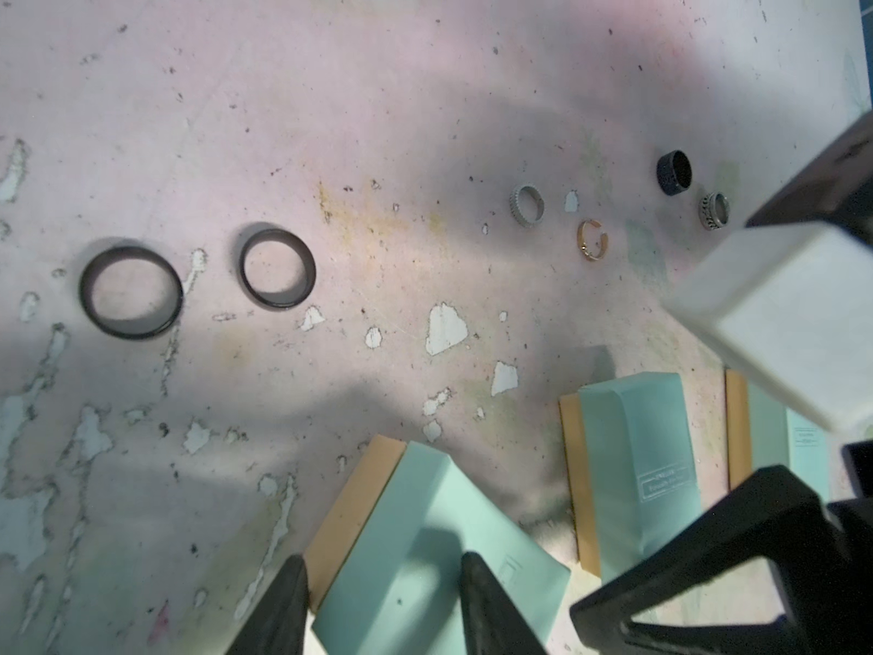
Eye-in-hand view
measured fingertip distance to the tan box at (327, 551): 18 millimetres
